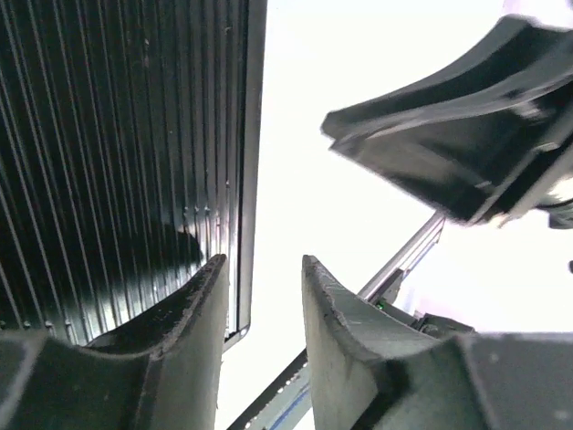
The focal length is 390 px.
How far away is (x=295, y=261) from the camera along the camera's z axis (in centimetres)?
35.7

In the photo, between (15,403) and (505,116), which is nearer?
(15,403)

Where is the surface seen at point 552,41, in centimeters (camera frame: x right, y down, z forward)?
(12.7, -8.3, 19.3)

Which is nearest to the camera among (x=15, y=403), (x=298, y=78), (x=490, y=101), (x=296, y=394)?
(x=15, y=403)

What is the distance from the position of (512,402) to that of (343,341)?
0.129 feet

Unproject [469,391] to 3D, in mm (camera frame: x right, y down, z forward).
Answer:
(15, 14, 32)

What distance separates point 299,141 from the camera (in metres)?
0.291

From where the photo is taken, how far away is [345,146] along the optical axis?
7.35 inches

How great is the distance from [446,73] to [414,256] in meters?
0.565

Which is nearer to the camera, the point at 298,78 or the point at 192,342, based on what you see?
the point at 192,342

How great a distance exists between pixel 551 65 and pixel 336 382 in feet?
0.588

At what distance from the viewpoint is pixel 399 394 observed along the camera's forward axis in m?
0.048

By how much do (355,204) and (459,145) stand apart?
22.6 centimetres

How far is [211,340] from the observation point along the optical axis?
0.100 m

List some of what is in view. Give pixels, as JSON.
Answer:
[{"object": "ribbed lid", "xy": [61, 131]}]

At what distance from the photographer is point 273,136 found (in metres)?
0.263

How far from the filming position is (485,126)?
0.629ft

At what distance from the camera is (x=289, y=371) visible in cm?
45.0
